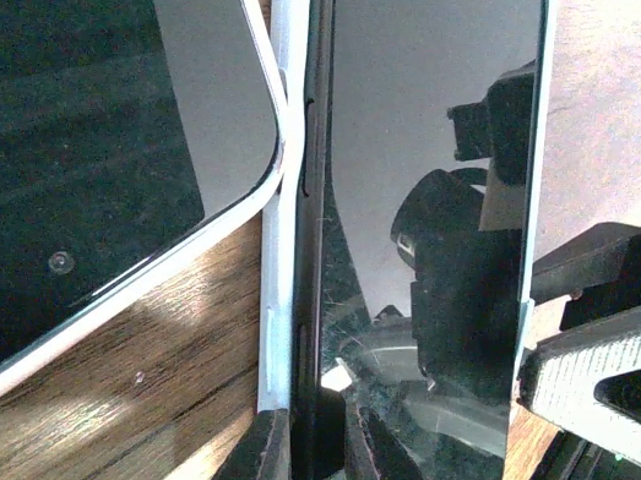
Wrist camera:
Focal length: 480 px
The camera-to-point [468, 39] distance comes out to 11.5 cm.
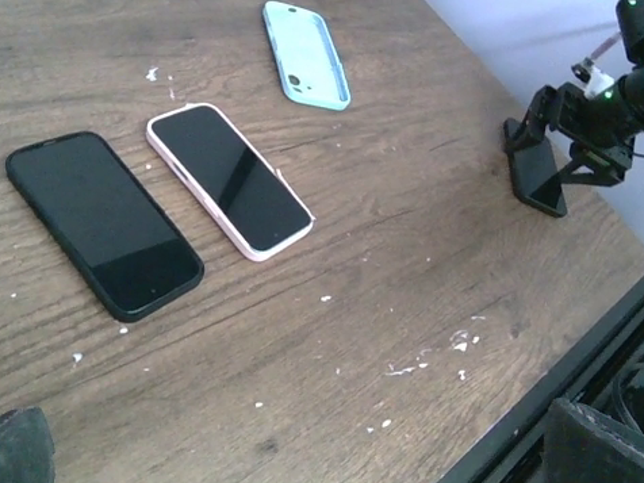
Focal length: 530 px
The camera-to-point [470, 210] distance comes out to 57.4 cm.
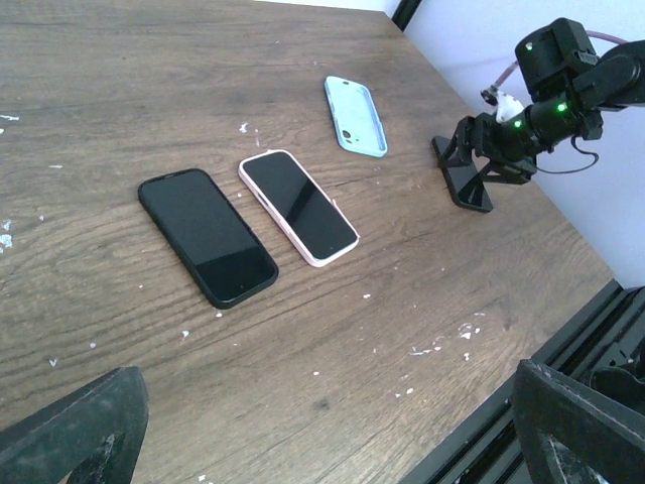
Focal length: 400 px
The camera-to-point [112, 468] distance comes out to 8.1 cm.
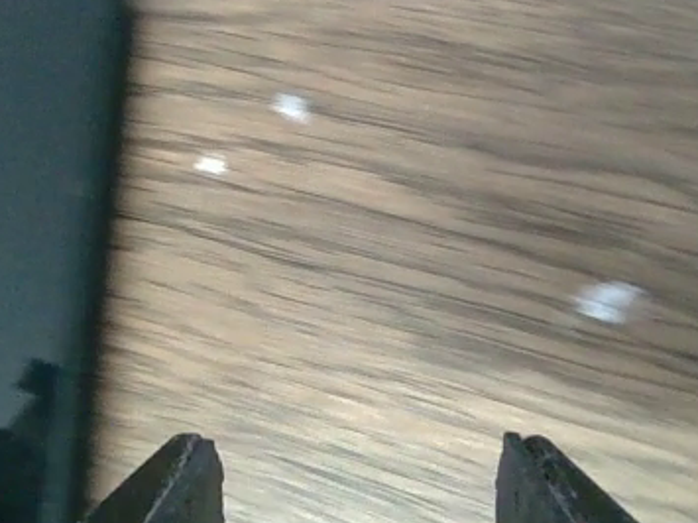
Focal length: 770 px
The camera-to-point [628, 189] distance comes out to 14.3 cm.
